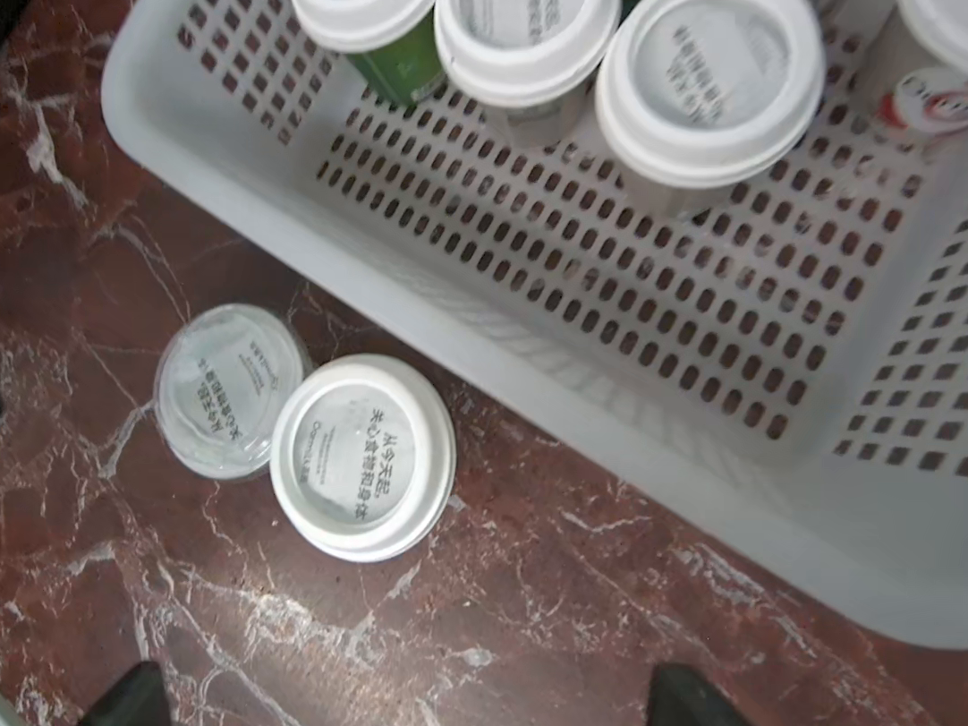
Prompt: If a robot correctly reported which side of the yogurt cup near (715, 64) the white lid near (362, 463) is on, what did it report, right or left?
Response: Left.

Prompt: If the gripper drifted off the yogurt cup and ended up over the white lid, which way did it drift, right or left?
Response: Left.

